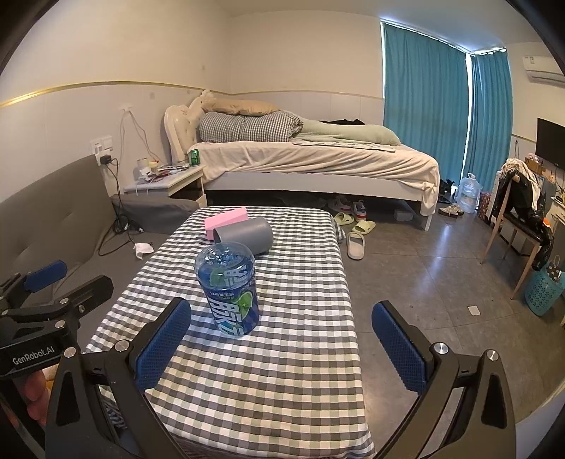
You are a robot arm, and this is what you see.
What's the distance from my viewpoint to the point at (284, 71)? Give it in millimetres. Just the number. 2298
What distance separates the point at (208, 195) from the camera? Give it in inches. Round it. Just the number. 74
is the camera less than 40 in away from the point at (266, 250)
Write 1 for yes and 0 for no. 1
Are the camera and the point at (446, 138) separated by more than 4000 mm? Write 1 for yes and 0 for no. 0
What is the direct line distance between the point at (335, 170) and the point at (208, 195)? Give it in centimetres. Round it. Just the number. 113
